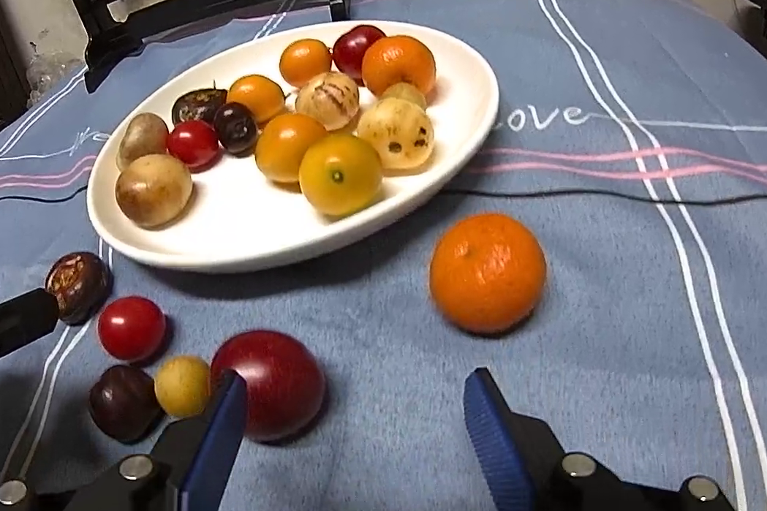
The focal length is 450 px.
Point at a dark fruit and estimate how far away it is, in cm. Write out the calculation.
Location: (276, 366)
Opposite edges: (237, 335), (303, 429)
Size in the image = √((303 - 237)² + (429 - 335)²) = 115 px
Real size ≈ 3.8 cm
Depth = focal length × real size / size in the image = 450 × 3.8 / 115 = 14.9 cm
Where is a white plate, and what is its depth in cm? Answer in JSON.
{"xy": [240, 224], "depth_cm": 22.8}
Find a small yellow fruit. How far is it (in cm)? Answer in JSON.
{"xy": [183, 379], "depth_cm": 15.3}
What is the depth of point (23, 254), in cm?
26.4
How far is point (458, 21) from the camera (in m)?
0.36
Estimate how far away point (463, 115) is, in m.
0.24
